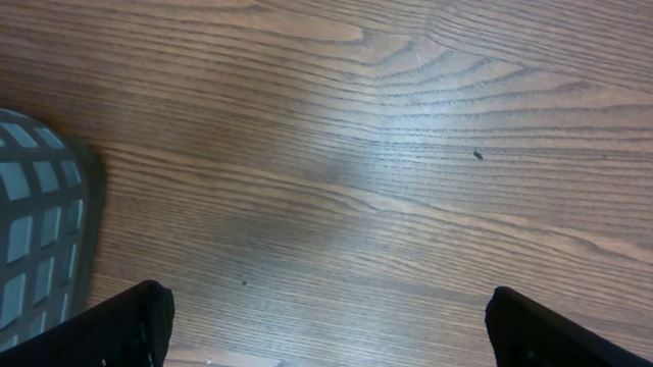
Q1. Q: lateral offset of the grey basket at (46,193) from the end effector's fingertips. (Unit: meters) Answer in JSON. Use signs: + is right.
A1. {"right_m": -0.155}

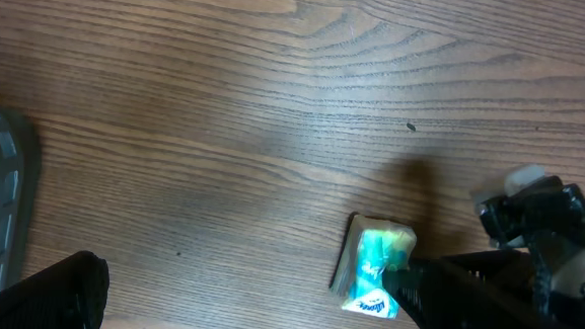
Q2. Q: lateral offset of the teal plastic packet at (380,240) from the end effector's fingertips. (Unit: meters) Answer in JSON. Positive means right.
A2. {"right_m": 0.094}

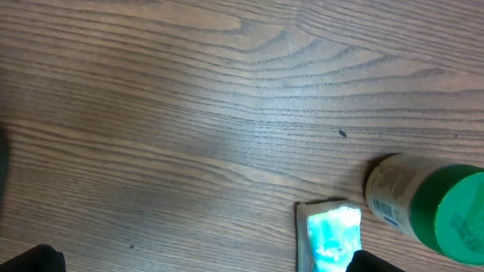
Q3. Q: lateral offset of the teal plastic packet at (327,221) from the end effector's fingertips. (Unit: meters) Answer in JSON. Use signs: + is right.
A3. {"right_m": 0.105}

